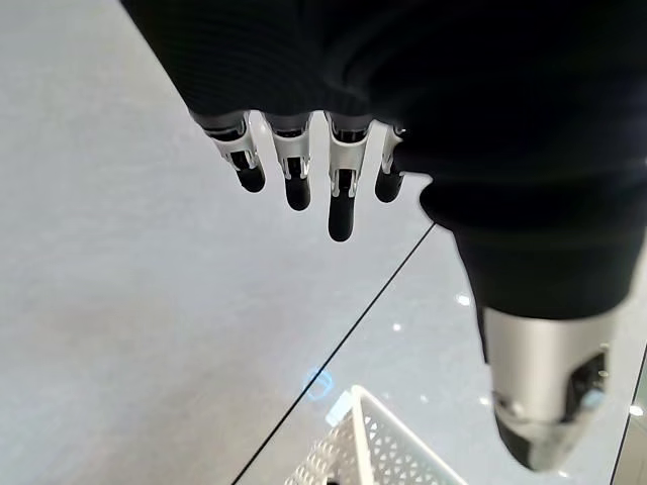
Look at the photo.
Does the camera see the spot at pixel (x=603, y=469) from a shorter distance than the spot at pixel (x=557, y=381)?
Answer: nope
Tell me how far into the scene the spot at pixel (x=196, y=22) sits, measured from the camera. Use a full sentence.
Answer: The spot at pixel (x=196, y=22) lies at roughly 2.4in from the camera.
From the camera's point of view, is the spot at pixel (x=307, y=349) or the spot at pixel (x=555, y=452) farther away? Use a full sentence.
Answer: Between the spot at pixel (x=555, y=452) and the spot at pixel (x=307, y=349), the more distant from the lens is the spot at pixel (x=307, y=349).
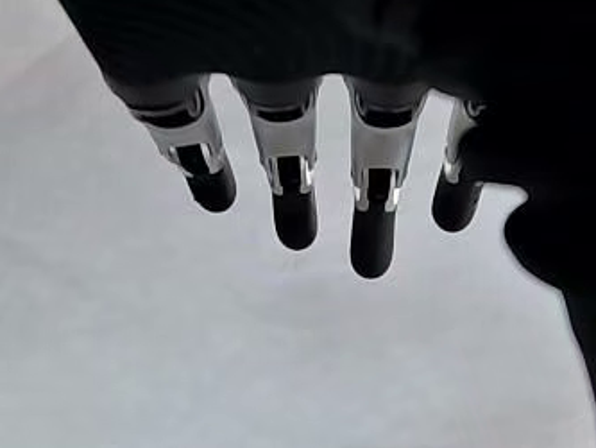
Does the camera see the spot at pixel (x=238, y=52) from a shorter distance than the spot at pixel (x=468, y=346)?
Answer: yep
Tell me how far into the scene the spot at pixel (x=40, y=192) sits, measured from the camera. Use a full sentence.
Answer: The spot at pixel (x=40, y=192) lies at roughly 34.9in from the camera.
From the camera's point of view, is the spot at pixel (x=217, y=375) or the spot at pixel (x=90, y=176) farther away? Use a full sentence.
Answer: Between the spot at pixel (x=90, y=176) and the spot at pixel (x=217, y=375), the more distant from the lens is the spot at pixel (x=90, y=176).
